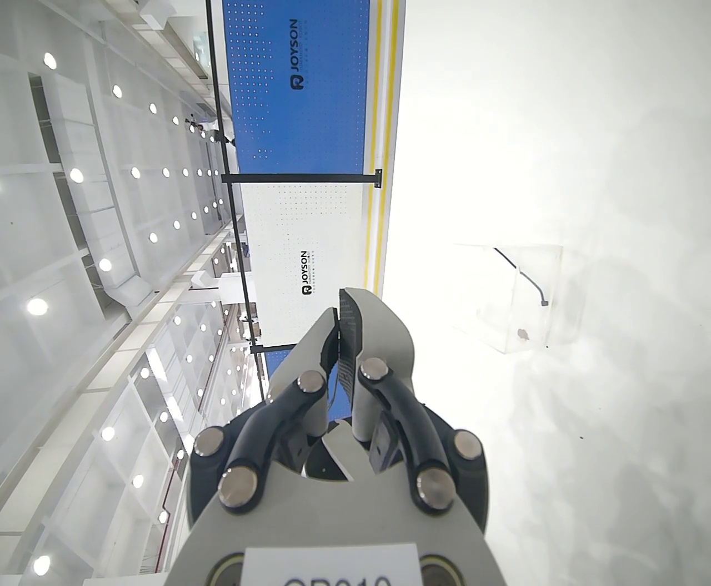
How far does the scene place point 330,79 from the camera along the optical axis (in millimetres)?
1672

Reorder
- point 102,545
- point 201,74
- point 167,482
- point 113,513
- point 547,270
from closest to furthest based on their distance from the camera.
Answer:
point 547,270
point 102,545
point 113,513
point 167,482
point 201,74

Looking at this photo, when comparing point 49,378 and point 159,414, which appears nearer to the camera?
point 49,378

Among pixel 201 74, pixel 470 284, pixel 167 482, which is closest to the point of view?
pixel 470 284

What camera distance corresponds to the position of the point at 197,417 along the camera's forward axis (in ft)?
17.408

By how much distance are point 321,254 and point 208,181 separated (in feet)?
24.052

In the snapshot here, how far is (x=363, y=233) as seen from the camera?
6.660ft

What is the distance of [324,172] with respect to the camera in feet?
6.117

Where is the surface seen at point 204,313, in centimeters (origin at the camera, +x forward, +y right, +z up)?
(631.5, -327.8, -36.9)

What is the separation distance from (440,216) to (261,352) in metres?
1.996

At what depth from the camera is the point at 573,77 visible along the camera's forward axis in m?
0.179

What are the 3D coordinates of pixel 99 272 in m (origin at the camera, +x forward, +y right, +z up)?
(4.189, -3.929, 0.439)

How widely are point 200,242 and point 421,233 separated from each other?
7691mm

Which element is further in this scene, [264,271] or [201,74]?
[201,74]

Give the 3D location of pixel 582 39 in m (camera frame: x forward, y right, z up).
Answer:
(0.165, 0.180, 0.195)

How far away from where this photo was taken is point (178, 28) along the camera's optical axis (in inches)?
192.49

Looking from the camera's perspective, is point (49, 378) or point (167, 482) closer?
point (49, 378)

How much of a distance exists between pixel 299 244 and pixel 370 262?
1.908 feet

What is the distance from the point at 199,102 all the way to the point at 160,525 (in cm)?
907.8

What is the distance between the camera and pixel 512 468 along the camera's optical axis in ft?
0.946

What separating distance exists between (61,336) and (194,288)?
7.973 ft

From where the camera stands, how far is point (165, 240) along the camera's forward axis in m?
5.873

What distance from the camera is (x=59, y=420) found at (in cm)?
282.6
